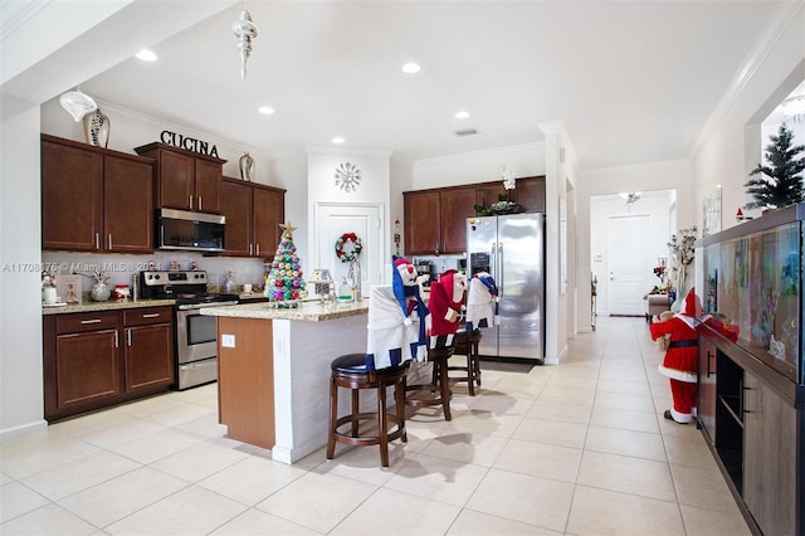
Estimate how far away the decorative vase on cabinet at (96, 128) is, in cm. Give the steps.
Opposite edges: (98, 108), (98, 146)
True size ≈ 35.9 cm
Size in the image = 146 − 108 = 38 px
Focal length ≈ 420 px
Distance from the camera = focal length × true size / size in the image = 420 × 35.9 / 38 = 396.8 cm
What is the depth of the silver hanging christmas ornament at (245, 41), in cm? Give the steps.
Opposite edges: (247, 10), (243, 80)
True size ≈ 34.2 cm
Size in the image = √((247 − 243)² + (80 − 10)²) = 70 px
Distance from the camera = focal length × true size / size in the image = 420 × 34.2 / 70 = 205.2 cm
